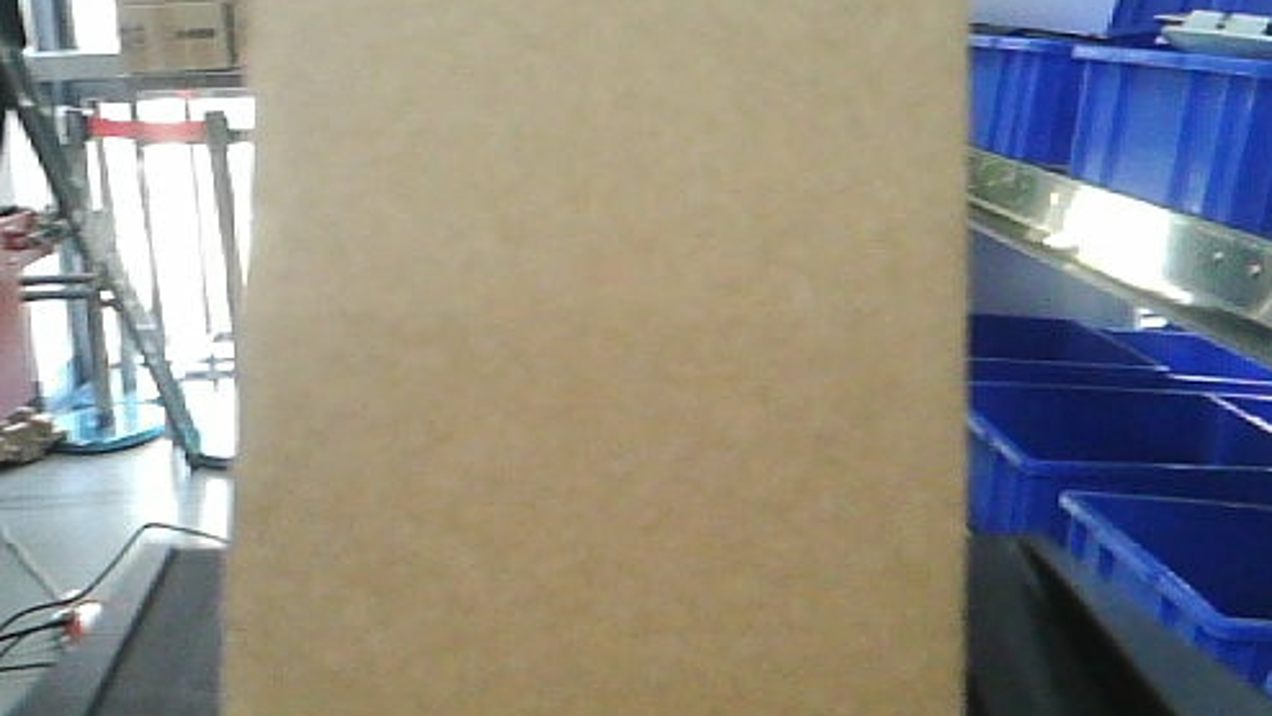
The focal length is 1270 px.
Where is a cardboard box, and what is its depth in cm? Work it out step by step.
Location: (603, 212)
Edges: (247, 314), (965, 319)
Apparent span = √((965 - 247)² + (319 - 314)²) = 718 px
Physical span ≈ 4.5 cm
Distance from the camera = focal length · physical span / apparent span = 1270 · 4.5 / 718 = 8.0 cm
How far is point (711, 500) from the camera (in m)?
0.079
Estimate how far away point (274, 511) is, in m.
0.079
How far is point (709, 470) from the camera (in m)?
0.079
